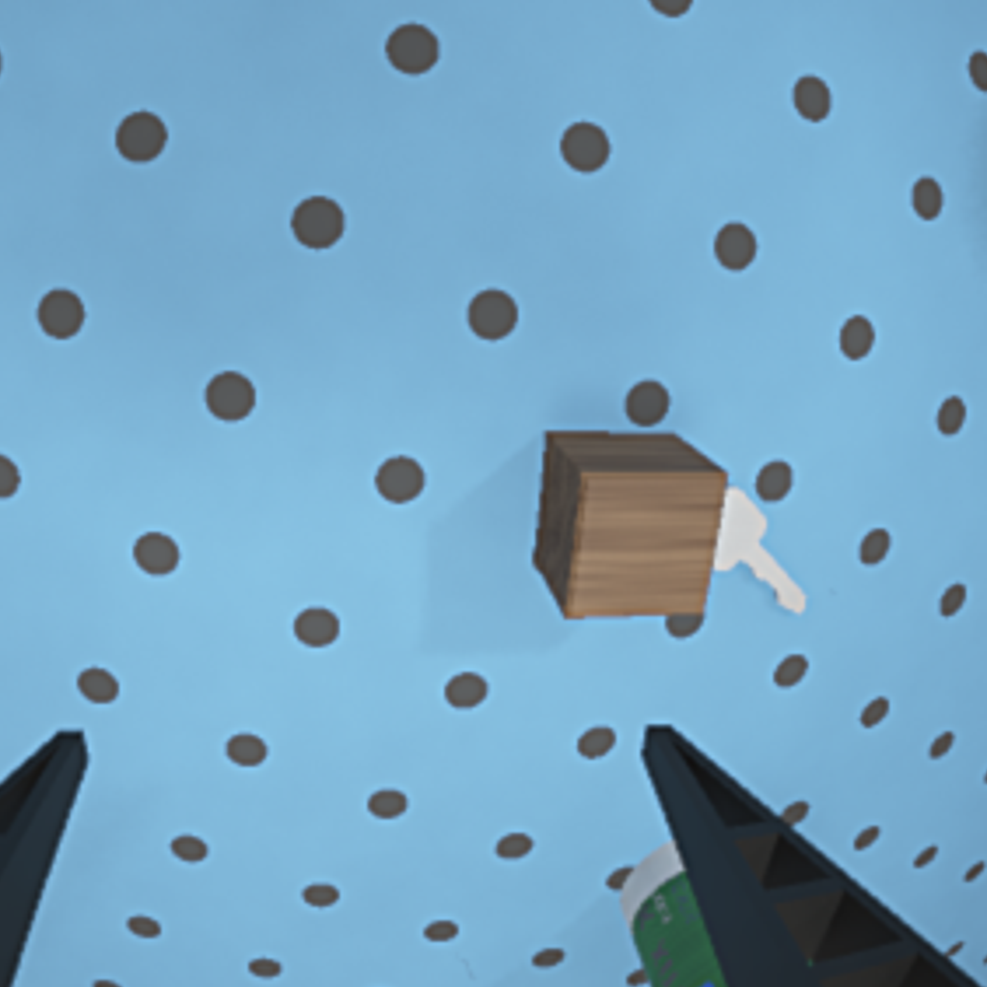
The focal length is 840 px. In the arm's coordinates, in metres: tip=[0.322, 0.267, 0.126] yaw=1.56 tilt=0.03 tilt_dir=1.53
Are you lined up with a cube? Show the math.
Cube: at (628, 523)
Where the gripper would land: (350, 498)
Gap right in the picture ≈ 0.061 m
Gap up in the picture ≈ 0.006 m, ignoring height (the point only appears below the landing spot because of the viewpoint)
Picture right, in the arm's axes = (cos(yaw), sin(yaw)) = (cos(1.56), sin(1.56)) = (0.011, 1.000)
Picture up, in the arm's axes = (-sin(yaw), cos(yaw)) = (-1.000, 0.011)
Move = gap right × picture right + gap up × picture up = 0.061 × (0.011, 1.000) + 0.006 × (-1.000, 0.011) = (-0.005, 0.061) m
New position = tip + move = (0.322, 0.267) + (-0.005, 0.061) = (0.317, 0.328) m
Distance to move = √((-0.005)² + 0.061²) = 0.061 m
Lined up (within 0.02 m)? 0.061 ≥ 0.02, so no
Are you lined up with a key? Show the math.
Key: at (750, 551)
Where the gripper would land: (350, 498)
Gap right in the picture ≈ 0.113 m
Gap up in the picture ≈ -0.019 m
Picture right, in the arm's axes = (cos(yaw), sin(yaw)) = (cos(1.56), sin(1.56)) = (0.011, 1.000)
Picture up, in the arm's axes = (-sin(yaw), cos(yaw)) = (-1.000, 0.011)
Move = gap right × picture right + gap up × picture up = 0.113 × (0.011, 1.000) + (-0.019) × (-1.000, 0.011) = (0.020, 0.113) m
New position = tip + move = (0.322, 0.267) + (0.020, 0.113) = (0.342, 0.380) m
Distance to move = √(0.020² + 0.113²) = 0.115 m
Lined up (within 0.02 m)? 0.115 ≥ 0.02, so no
